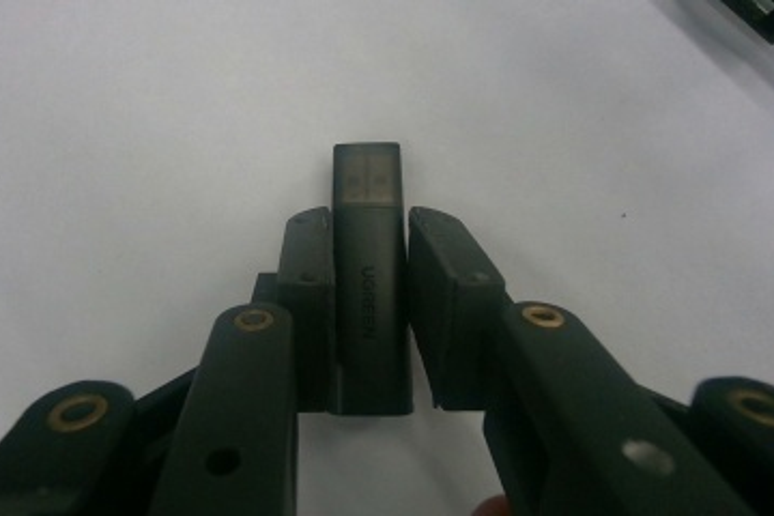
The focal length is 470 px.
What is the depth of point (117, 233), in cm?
11.9
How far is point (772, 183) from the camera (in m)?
0.114
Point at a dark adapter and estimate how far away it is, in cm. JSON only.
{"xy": [370, 381], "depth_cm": 8.9}
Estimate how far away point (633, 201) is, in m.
0.115
